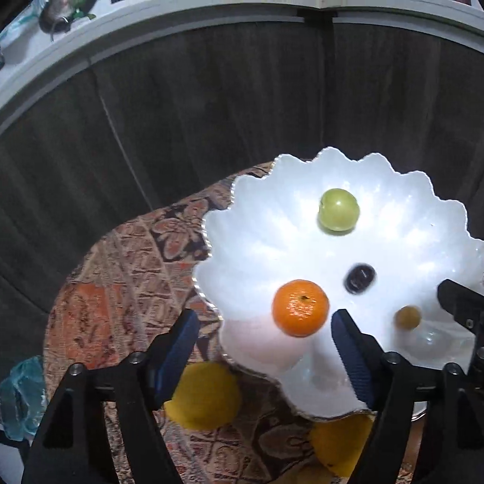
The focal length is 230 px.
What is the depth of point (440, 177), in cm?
30.2
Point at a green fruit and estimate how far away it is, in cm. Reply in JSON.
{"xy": [338, 205], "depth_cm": 23.0}
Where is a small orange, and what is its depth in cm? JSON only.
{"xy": [301, 305], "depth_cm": 17.0}
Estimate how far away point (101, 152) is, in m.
0.28
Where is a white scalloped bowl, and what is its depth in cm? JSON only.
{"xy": [266, 241], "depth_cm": 25.1}
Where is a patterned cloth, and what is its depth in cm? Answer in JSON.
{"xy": [131, 286], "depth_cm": 24.6}
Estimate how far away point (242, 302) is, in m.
0.19
